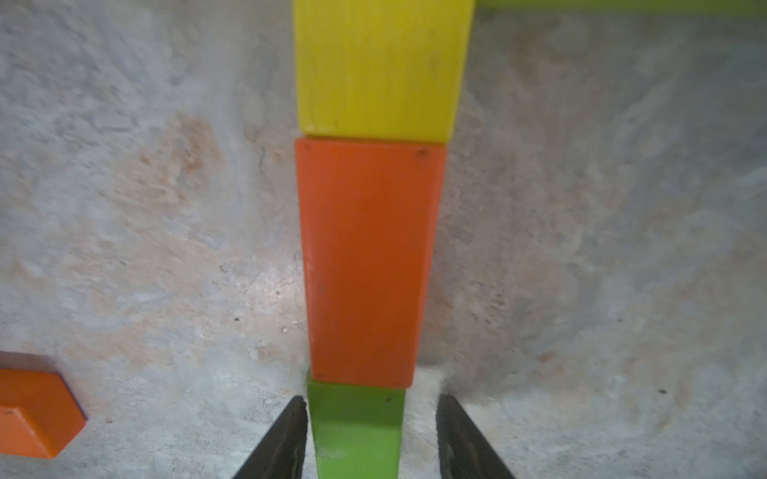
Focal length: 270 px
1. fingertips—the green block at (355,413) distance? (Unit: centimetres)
About 1.4 centimeters
